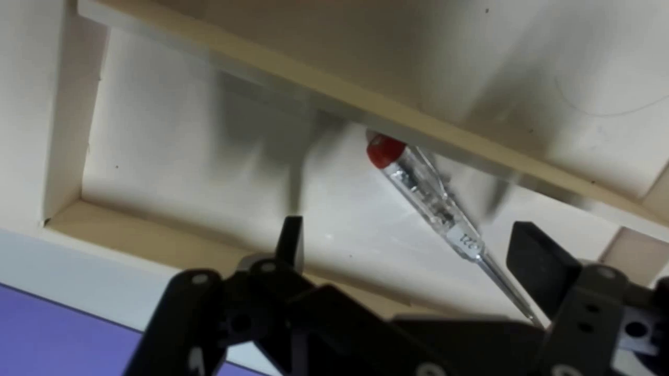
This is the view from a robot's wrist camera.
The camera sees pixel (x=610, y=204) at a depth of 15.9cm.
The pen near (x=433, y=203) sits 16.6cm from the camera.
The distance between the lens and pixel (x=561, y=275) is 12.5cm.
